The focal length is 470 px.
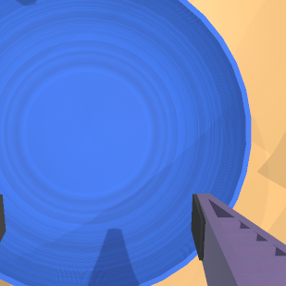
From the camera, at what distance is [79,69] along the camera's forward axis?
277mm

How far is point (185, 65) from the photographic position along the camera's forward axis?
27.3 centimetres

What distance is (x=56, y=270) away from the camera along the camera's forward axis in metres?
0.260

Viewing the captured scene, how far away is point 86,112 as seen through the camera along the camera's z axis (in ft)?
0.916

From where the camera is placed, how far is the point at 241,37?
11.60 inches

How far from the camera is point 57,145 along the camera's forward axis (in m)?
0.278

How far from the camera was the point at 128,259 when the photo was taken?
26.9 centimetres
